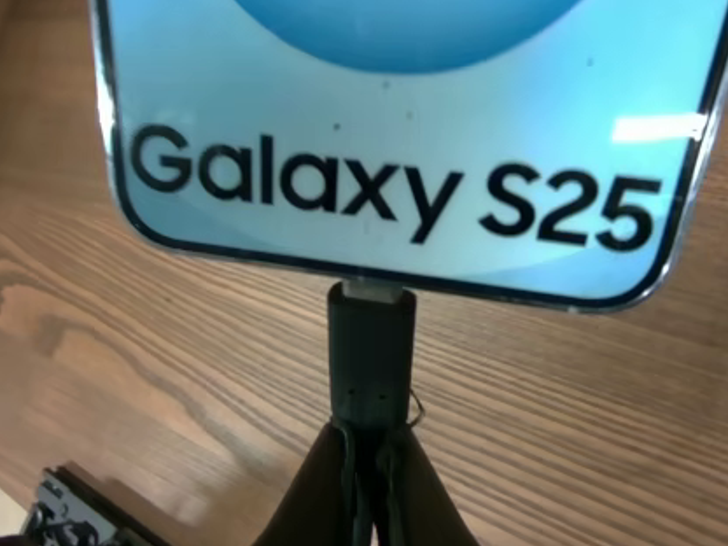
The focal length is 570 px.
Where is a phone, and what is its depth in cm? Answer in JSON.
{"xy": [412, 102], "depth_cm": 6.0}
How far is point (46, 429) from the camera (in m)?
0.56
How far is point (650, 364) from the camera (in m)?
0.32
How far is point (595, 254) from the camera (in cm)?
6.1
